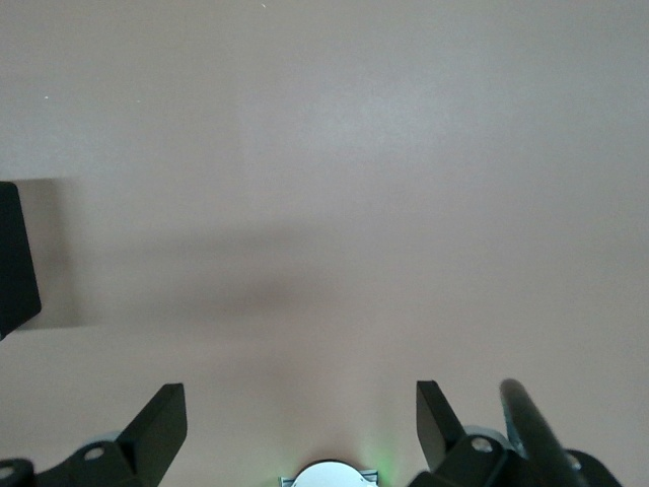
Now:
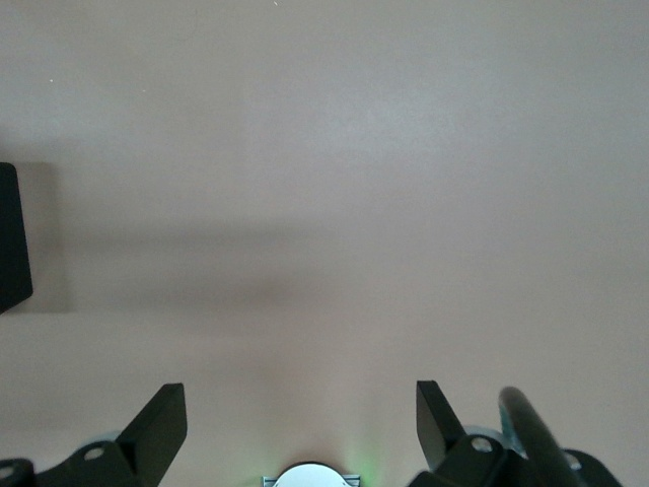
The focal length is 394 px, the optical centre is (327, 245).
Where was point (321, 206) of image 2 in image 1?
[322, 204]
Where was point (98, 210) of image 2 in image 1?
[101, 223]
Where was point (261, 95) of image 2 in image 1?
[254, 98]
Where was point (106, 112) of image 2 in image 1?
[103, 124]
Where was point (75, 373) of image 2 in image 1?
[89, 386]
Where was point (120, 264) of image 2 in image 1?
[126, 275]
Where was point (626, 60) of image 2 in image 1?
[619, 38]
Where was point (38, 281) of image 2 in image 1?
[46, 297]
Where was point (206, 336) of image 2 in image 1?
[215, 341]
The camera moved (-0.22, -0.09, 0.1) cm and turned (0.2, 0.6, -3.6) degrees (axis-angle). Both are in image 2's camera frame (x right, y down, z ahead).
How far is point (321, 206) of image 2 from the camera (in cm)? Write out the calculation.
Match in image 1: (322, 204)
Lens distortion: small
Without the rotation = (322, 204) rotated by (-0.2, -0.6, 3.6) degrees = (320, 205)
Shift in x = 320 - 321 = -1 px, too small to triangulate
Depth by eye ≈ 63.9 cm
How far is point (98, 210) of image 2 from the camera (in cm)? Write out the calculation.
Match in image 1: (101, 223)
Lens distortion: small
Without the rotation = (101, 223) rotated by (-0.2, -0.6, 3.6) degrees = (97, 210)
Shift in x = 97 - 98 = -1 px, too small to triangulate
Depth by eye ≈ 63.7 cm
